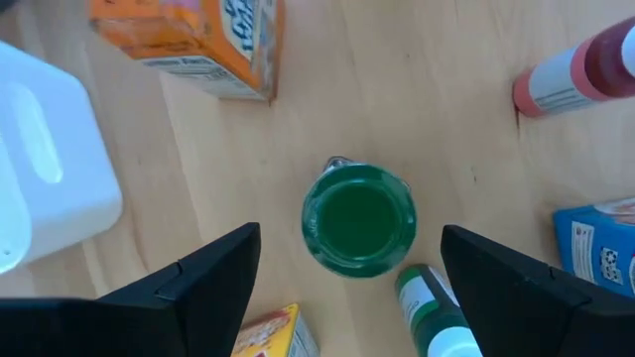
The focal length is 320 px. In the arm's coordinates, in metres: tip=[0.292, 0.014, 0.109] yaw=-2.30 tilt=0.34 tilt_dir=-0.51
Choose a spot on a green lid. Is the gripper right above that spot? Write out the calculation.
Green lid: at (358, 220)
Spot straight below the gripper: (349, 231)
Gap right in the picture ~ 0.003 m
Gap up in the picture ~ 0.004 m
Picture right, in the arm's axes = (cos(yaw), sin(yaw)) = (cos(-2.30), sin(-2.30)) = (-0.666, -0.746)
Picture up, in the arm's axes = (-sin(yaw), cos(yaw)) = (0.746, -0.666)
Move = gap right * picture right + gap up * picture up = 0.003 * (-0.666, -0.746) + 0.004 * (0.746, -0.666) = (0.001, -0.005) m
New position = tip + move = (0.292, 0.014) + (0.001, -0.005) = (0.293, 0.009) m
Distance to move = sqrt(0.001**2 + (-0.005)**2) = 0.005 m
Lined up (within 0.02 m)? 0.005 < 0.02, so yes
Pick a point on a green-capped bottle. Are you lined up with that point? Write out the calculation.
Green-capped bottle: at (431, 312)
Spot straight below the gripper: (349, 231)
Gap right in the picture ~ 0.041 m
Gap up in the picture ~ -0.048 m
Picture right, in the arm's axes = (cos(yaw), sin(yaw)) = (cos(-2.30), sin(-2.30)) = (-0.666, -0.746)
Picture up, in the arm's axes = (-sin(yaw), cos(yaw)) = (0.746, -0.666)
Move = gap right * picture right + gap up * picture up = 0.041 * (-0.666, -0.746) + (-0.048) * (0.746, -0.666) = (-0.063, 0.001) m
New position = tip + move = (0.292, 0.014) + (-0.063, 0.001) = (0.229, 0.015) m
Distance to move = sqrt((-0.063)**2 + 0.001**2) = 0.063 m
Lined up (within 0.02 m)? 0.063 >= 0.02, so no
